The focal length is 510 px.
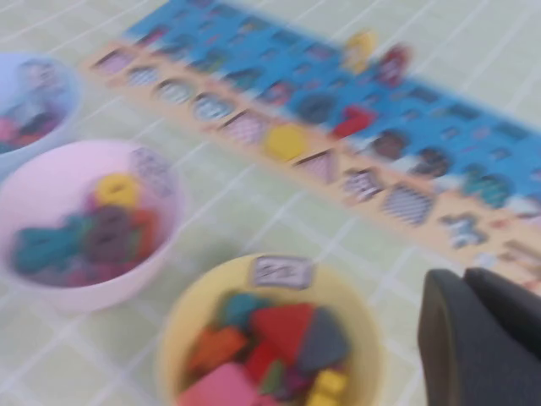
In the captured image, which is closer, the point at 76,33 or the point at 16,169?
the point at 16,169

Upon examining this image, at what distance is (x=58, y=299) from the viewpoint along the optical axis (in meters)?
0.30

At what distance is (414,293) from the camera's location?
13.42 inches

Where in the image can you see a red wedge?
[284, 329]

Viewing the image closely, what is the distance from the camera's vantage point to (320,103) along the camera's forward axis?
468 mm

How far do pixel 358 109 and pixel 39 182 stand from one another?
0.28 m

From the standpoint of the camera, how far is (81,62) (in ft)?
1.64

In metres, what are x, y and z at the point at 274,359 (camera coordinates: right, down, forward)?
(0.006, 0.084, 0.287)

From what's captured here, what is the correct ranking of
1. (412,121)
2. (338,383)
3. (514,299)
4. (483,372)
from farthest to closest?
(412,121), (338,383), (514,299), (483,372)

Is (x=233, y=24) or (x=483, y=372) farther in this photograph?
(x=233, y=24)

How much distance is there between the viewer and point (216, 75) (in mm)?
489

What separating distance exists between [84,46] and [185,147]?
186 mm

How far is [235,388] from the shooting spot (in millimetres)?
269

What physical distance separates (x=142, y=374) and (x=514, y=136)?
0.36 meters

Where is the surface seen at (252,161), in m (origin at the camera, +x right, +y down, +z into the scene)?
(-0.009, -0.039, 0.416)

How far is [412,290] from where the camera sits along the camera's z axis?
34.2 centimetres

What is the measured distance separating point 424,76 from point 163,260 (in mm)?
325

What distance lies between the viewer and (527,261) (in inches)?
14.20
